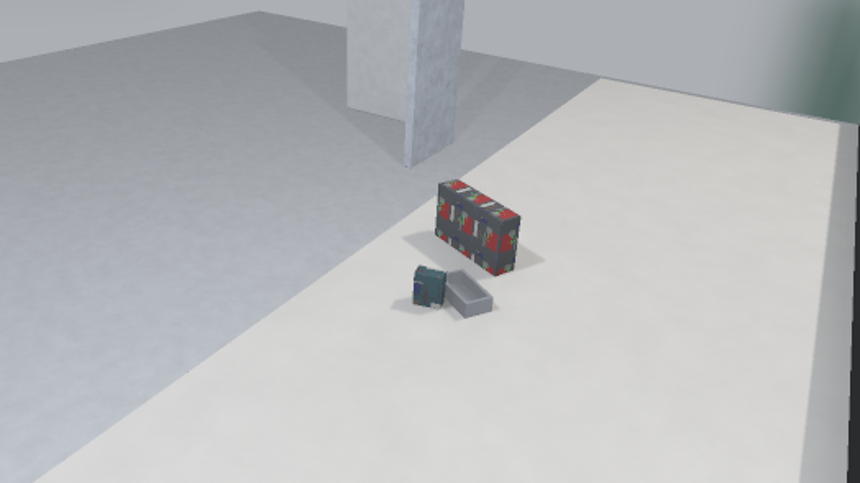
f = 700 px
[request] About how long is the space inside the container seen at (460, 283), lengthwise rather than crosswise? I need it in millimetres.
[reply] about 75 millimeters
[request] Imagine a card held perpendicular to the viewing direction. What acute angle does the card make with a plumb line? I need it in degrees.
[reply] about 29°
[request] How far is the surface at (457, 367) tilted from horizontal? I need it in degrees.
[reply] about 0°
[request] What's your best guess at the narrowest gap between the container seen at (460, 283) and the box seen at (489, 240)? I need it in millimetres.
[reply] about 53 millimeters
